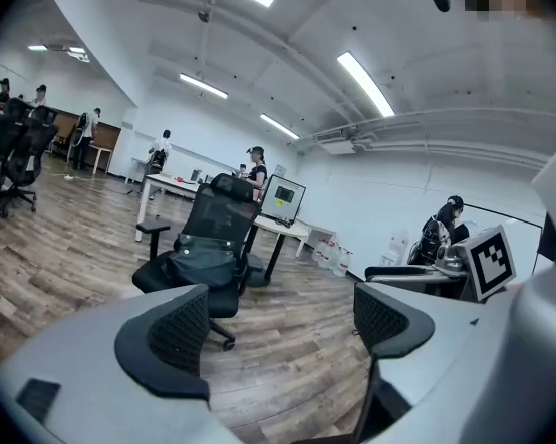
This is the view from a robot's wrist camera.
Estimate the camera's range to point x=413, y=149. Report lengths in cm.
About 197.8 centimetres
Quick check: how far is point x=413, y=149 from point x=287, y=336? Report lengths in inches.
About 133.5 inches
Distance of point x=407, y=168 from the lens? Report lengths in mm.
About 2356 millimetres
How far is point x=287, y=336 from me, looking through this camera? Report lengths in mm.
About 1094 millimetres
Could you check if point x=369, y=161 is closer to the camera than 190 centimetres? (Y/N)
N
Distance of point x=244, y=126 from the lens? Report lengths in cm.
About 433.0 centimetres
